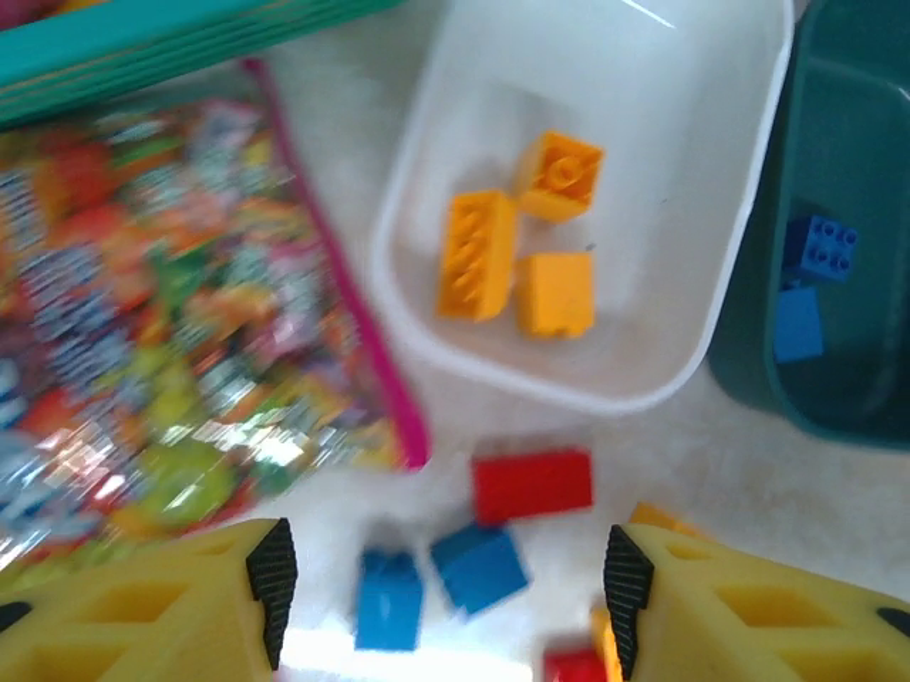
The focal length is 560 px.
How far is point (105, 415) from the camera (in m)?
0.22
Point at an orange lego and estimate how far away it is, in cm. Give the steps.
Position in the image: (560, 166)
Opposite edges: (546, 220), (567, 137)
Apparent span = √((567 - 546)² + (220 - 137)²) = 86 px
Real span ≈ 4.4 cm
Distance = focal length · real span / apparent span = 560 · 4.4 / 86 = 28.7 cm
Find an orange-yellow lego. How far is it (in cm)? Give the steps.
Position in the image: (555, 284)
Opposite edges: (555, 253), (555, 336)
Apparent span = 336 - 253 = 83 px
Real span ≈ 4.2 cm
Distance = focal length · real span / apparent span = 560 · 4.2 / 83 = 28.3 cm
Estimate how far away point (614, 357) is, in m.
0.32
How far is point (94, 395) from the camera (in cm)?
22.2
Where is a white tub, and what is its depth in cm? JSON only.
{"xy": [671, 84], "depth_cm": 32.5}
